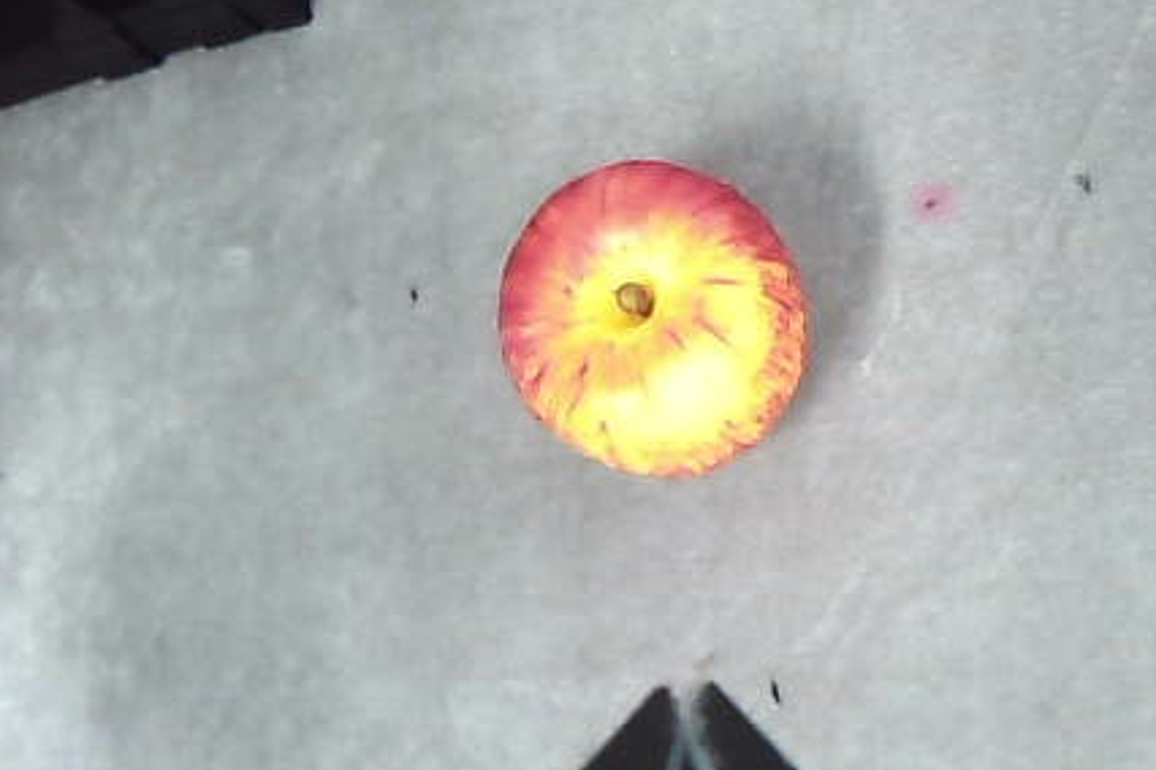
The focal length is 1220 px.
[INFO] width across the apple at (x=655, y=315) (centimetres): 7.3
